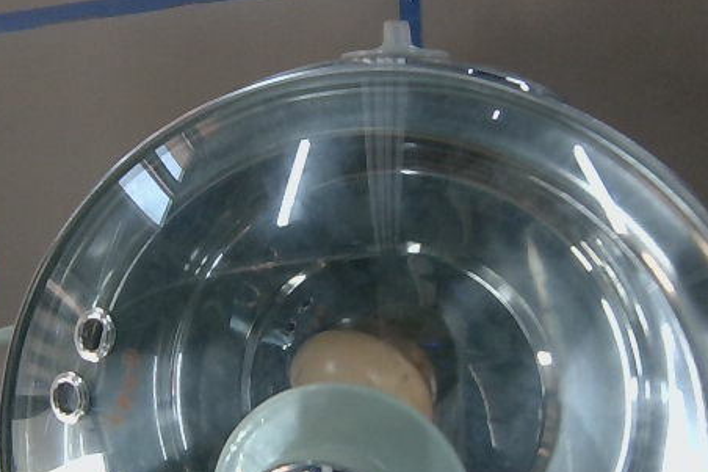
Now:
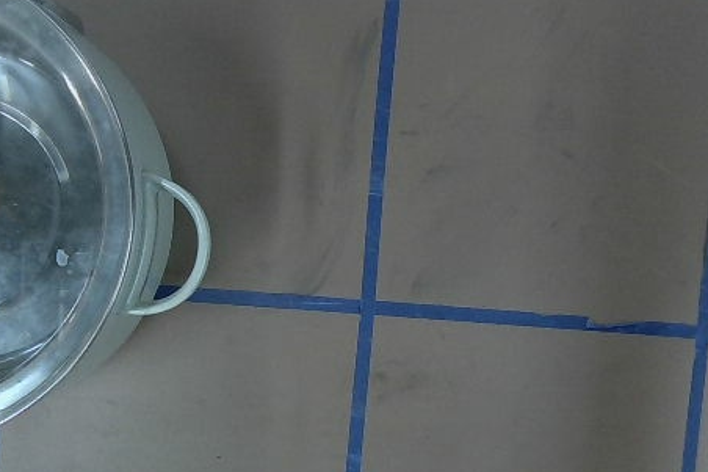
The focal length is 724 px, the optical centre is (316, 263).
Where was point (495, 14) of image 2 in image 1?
out of view
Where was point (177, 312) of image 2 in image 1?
out of view
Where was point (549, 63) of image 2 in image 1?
out of view
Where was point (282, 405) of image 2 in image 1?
out of view
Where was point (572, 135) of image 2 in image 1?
out of view
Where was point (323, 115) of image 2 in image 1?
out of view
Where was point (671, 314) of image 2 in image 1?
out of view
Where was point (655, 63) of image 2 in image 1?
out of view
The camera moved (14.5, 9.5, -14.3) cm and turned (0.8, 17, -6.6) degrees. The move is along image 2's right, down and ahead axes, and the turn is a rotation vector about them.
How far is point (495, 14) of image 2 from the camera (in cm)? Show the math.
Match in image 1: out of view, so can't triangulate
Estimated depth: about 48.8 cm
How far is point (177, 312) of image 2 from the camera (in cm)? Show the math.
Match in image 1: out of view, so can't triangulate
Estimated depth: about 48.5 cm
